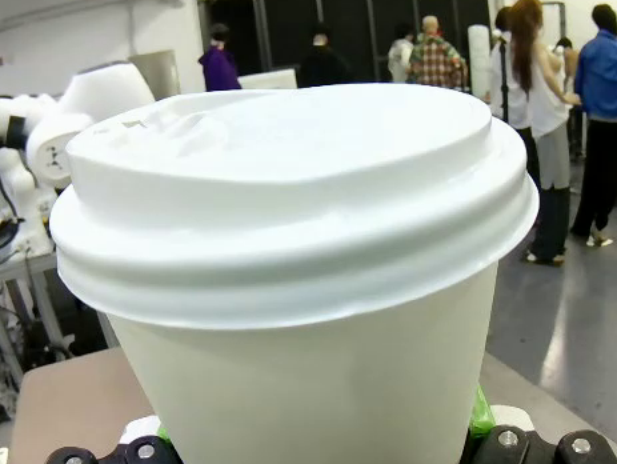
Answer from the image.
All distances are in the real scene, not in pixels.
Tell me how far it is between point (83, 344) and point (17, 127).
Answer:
roughly 76.1 inches
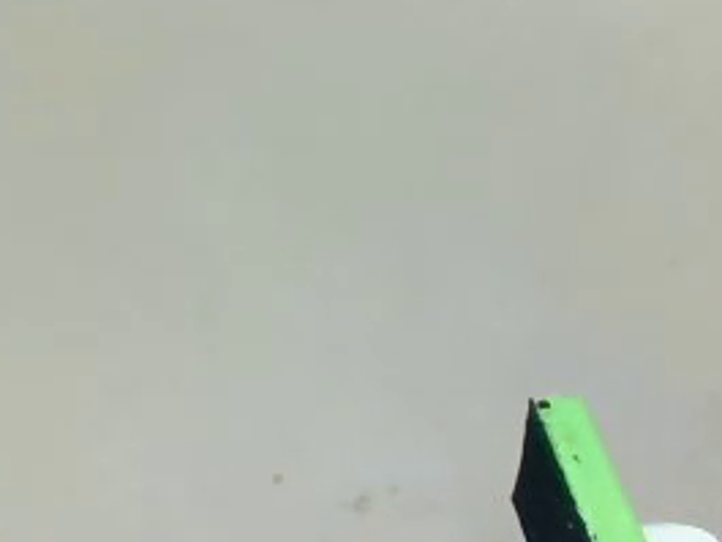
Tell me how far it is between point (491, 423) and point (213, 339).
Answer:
roughly 3.6 inches
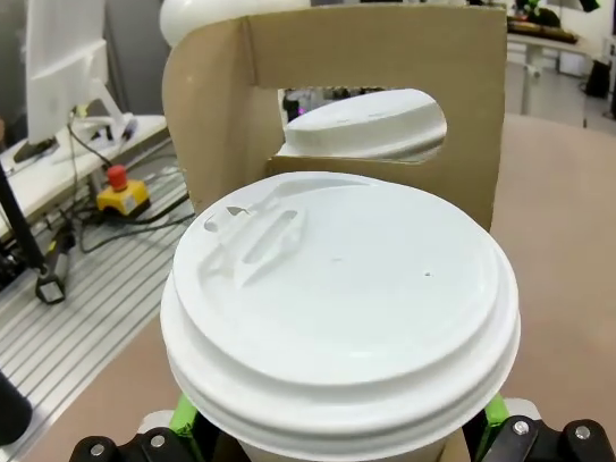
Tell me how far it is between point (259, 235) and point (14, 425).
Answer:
roughly 19.2 inches
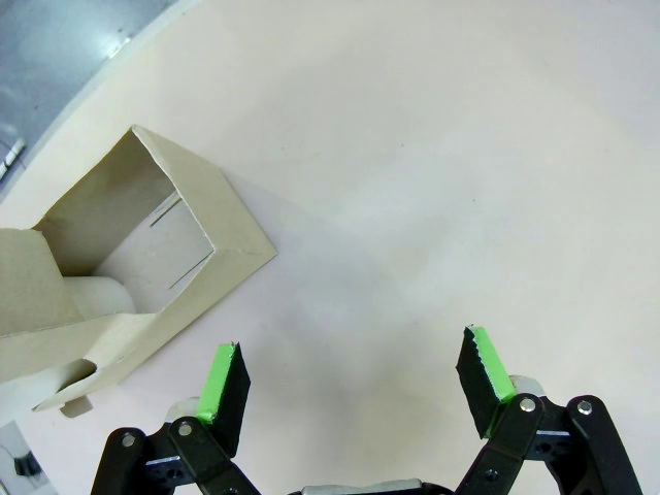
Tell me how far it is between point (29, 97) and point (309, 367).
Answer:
roughly 89.1 inches
